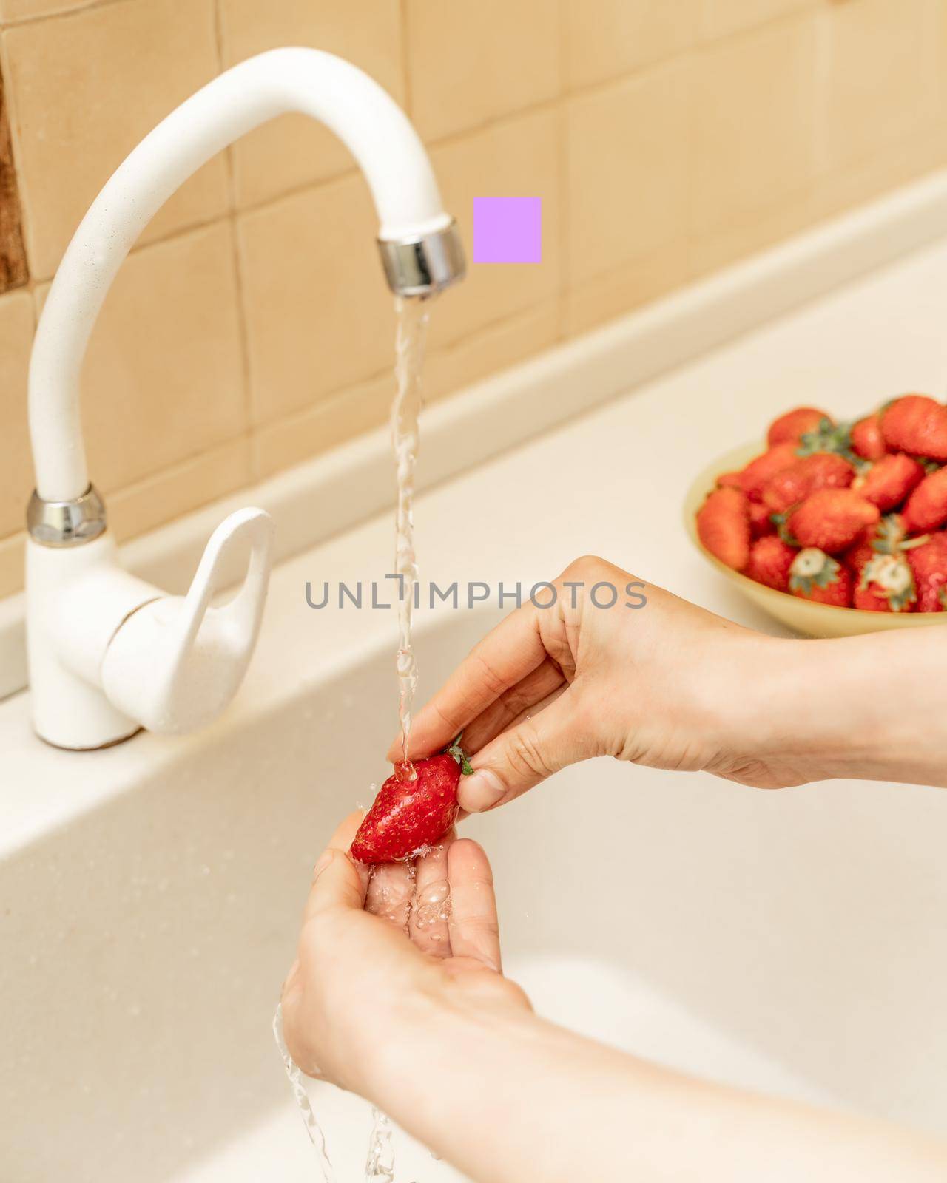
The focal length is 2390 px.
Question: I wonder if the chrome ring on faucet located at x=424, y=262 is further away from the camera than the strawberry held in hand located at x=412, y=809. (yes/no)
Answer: No

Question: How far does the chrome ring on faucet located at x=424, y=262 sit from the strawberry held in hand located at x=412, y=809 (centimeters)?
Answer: 23.6 cm

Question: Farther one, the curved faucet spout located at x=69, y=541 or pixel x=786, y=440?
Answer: Pixel x=786, y=440

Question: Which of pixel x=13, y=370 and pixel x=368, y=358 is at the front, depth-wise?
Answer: Pixel x=13, y=370

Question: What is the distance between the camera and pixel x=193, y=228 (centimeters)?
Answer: 94.0 cm

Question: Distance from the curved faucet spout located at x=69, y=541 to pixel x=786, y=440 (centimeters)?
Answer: 32.7 cm

